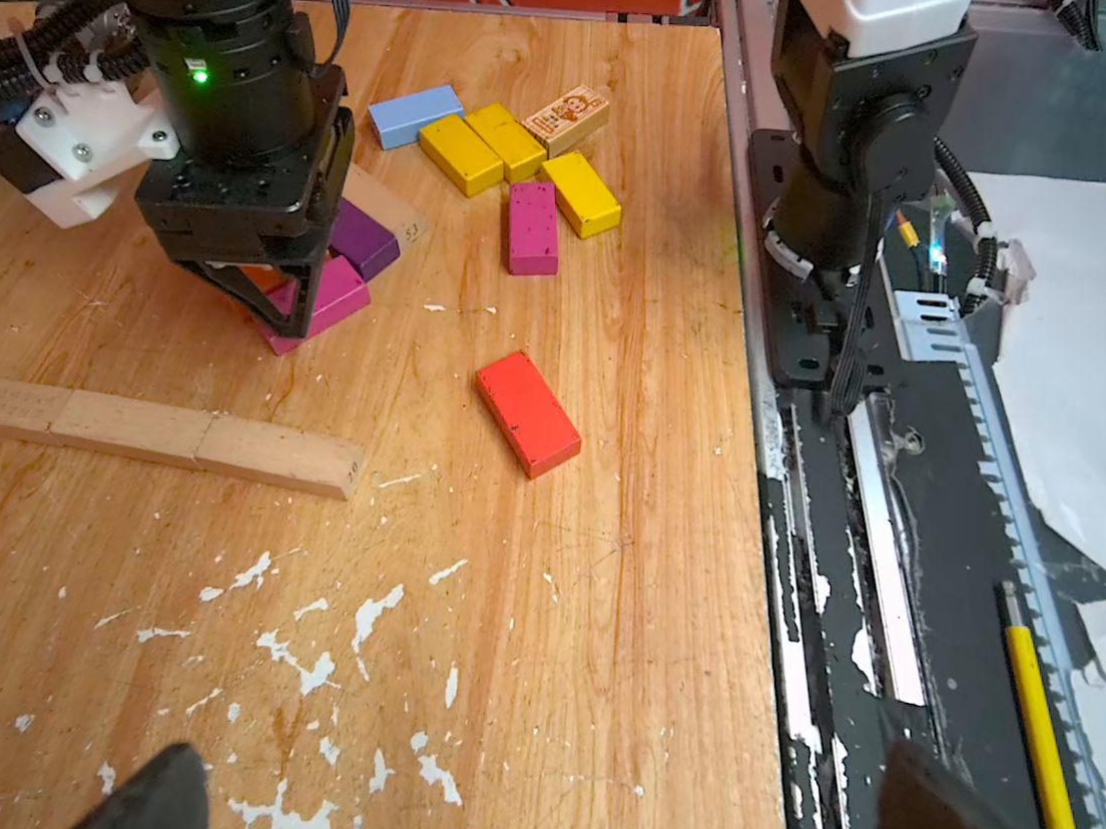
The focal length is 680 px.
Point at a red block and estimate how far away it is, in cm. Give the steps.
Pixel: (527, 410)
Edge pixels: (499, 360), (558, 464)
Apparent span = √((558 - 499)² + (464 - 360)²) = 120 px
Real span ≈ 6.2 cm
Depth = focal length · real span / apparent span = 680 · 6.2 / 120 = 35.1 cm
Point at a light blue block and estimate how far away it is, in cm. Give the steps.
Pixel: (401, 115)
Edge pixels: (375, 128), (461, 106)
Apparent span = √((461 - 375)² + (128 - 106)²) = 89 px
Real span ≈ 6.1 cm
Depth = focal length · real span / apparent span = 680 · 6.1 / 89 = 46.6 cm
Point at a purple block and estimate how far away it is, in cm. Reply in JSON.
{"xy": [534, 198], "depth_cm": 42.3}
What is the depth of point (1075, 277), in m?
0.418
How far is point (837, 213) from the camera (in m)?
0.367
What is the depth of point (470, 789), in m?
0.269
